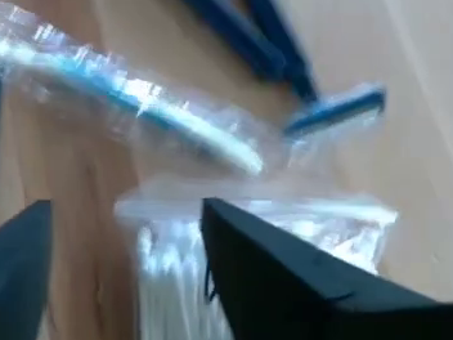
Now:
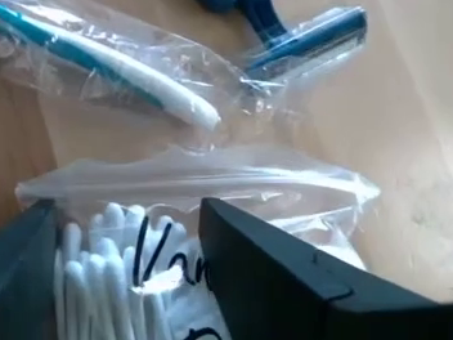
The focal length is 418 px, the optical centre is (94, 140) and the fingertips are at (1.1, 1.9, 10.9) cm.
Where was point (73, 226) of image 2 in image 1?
[147, 234]
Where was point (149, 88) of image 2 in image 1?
[208, 143]
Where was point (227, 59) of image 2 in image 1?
[270, 124]
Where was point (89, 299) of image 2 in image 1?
[155, 290]
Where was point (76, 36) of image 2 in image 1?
[157, 106]
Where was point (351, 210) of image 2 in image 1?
[374, 231]
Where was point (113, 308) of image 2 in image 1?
[173, 299]
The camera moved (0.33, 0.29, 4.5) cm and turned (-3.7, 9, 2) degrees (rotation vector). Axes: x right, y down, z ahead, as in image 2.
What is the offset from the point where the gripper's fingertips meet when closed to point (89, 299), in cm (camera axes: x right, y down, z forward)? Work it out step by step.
Same point in image 1: (155, 290)
Lens distortion: small
Without the rotation = (155, 290) rotated by (3.7, -9, -2) degrees = (93, 258)
Disparity in y = 258 - 299 = -41 px
Pixels from centre = 258 - 140 = 118 px
Depth = (focal length * move down - pixels from centre * move ahead) / disparity = (418 * 0.29 - 118 * 4.5) / (-41) = (121.22 - 531) / (-41) = -409.78 / (-41) = 10.0 cm
Right of the camera = (x - centre x) * depth / focal length = (89 - 94) * 10.0 / 418 = -0.1 cm
Down from the camera = (y - centre y) * depth / focal length = (299 - 140) * 10.0 / 418 = 3.8 cm
Offset = (right, down, depth) - fingertips = (-0.1, 3.8, 10.0) - (1.1, 1.9, 10.9) = (-1.2, 1.9, -0.9) cm
Between the fingers? maybe
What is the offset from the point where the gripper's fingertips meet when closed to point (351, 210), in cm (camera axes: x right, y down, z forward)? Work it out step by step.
Same point in image 1: (374, 231)
Lens distortion: small
Without the rotation = (374, 231) rotated by (3.7, -9, -2) degrees = (287, 189)
Disparity in x = 287 - 351 = -64 px
Pixels from centre = 287 - 94 = 193 px
Depth = (focal length * move right - pixels from centre * move ahead) / disparity = (418 * 0.33 - 193 * 4.5) / (-64) = (137.94 - 868.5) / (-64) = -730.56 / (-64) = 11.4 cm
Right of the camera = (x - centre x) * depth / focal length = (351 - 94) * 11.4 / 418 = 7.0 cm
Down from the camera = (y - centre y) * depth / focal length = (210 - 140) * 11.4 / 418 = 1.9 cm
Offset = (right, down, depth) - fingertips = (7.0, 1.9, 11.4) - (1.1, 1.9, 10.9) = (5.9, 0.0, 0.5) cm
Between the fingers? no
